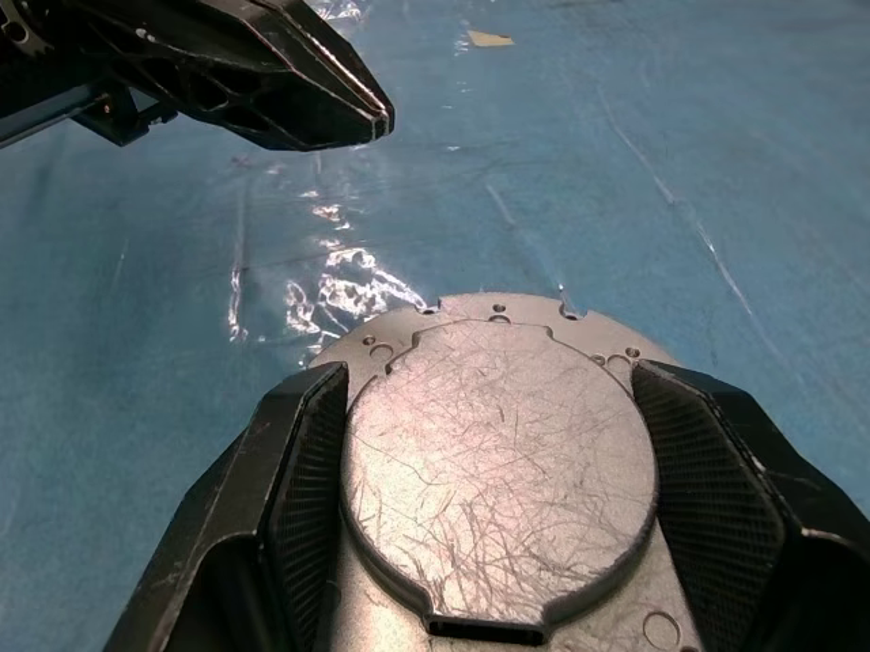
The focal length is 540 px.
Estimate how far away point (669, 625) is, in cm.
7.3
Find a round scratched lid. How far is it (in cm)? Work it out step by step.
Location: (499, 481)
Edge pixels: (344, 471), (655, 475)
Size in pixels = sqrt((655 - 344)^2 + (475 - 471)^2) = 311 px
Physical size ≈ 5.0 cm
Depth = focal length * physical size / size in pixels = 540 * 5.0 / 311 = 8.7 cm
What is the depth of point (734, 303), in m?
0.182
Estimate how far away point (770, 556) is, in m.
0.062
